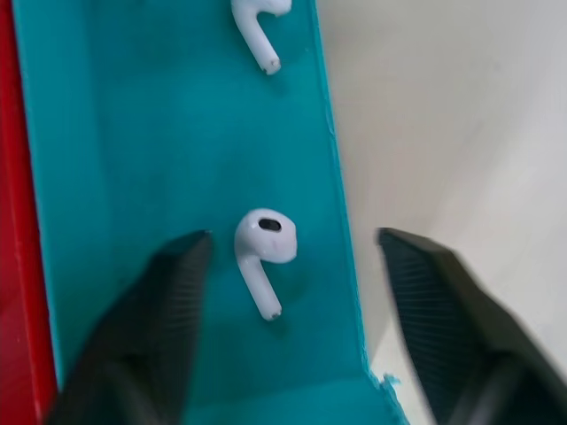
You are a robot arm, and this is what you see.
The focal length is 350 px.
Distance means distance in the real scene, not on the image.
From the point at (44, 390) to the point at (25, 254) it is 3.6 centimeters.
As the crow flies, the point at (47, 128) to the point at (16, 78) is 1.9 centimeters.
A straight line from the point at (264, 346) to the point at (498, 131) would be 12.4 centimeters long.
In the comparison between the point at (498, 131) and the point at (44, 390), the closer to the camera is the point at (44, 390).
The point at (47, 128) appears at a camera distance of 9.4 centimeters.
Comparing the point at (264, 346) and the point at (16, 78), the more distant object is the point at (264, 346).
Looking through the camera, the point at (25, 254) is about 9.4 centimeters away.
